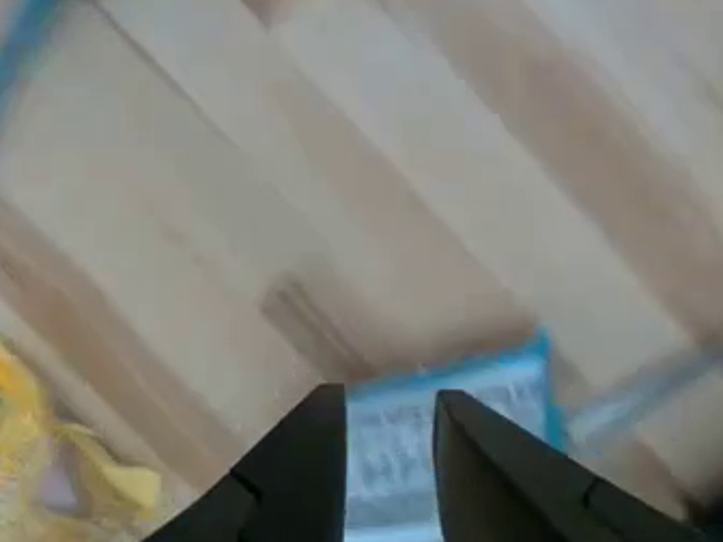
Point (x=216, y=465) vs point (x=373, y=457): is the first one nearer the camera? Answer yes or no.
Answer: no
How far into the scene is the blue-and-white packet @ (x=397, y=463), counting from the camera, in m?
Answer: 0.280
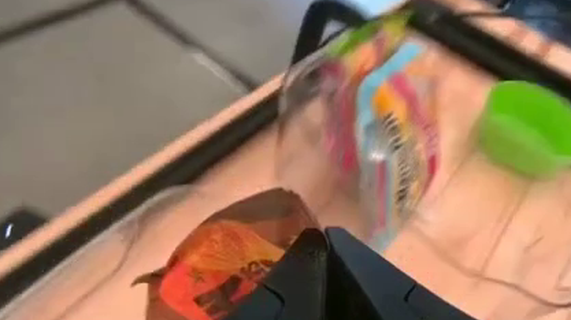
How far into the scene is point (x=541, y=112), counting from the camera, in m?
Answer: 0.510
